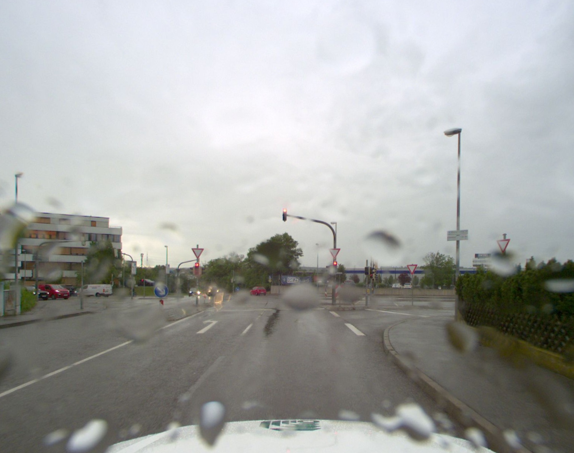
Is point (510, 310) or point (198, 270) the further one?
point (198, 270)

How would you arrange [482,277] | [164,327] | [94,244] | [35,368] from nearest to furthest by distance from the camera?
[35,368] < [482,277] < [164,327] < [94,244]

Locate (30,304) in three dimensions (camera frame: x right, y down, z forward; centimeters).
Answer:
(-1567, 472, 2186)

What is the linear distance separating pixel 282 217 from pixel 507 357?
19.5 meters

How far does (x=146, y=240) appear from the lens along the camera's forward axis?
15869 millimetres

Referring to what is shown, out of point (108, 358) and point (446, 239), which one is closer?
point (108, 358)

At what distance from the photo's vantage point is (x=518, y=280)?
286 inches

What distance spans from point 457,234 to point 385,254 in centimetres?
1129

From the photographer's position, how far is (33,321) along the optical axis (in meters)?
14.8

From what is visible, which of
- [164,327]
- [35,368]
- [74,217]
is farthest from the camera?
[74,217]

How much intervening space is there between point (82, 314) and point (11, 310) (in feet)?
10.6

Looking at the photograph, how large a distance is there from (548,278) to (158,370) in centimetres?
687

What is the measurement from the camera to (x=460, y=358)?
257 inches

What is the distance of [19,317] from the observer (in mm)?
16148

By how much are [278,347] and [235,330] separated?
3559 mm

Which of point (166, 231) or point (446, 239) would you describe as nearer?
point (446, 239)

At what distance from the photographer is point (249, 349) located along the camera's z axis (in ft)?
26.5

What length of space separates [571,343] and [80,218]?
8836cm

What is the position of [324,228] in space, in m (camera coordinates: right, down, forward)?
(2.58, 0.18, 25.72)

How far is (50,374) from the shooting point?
19.5 feet

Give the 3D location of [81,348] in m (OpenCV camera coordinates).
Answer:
(-4.92, 2.87, 8.40)

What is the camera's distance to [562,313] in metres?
5.81

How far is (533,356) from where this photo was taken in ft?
19.4
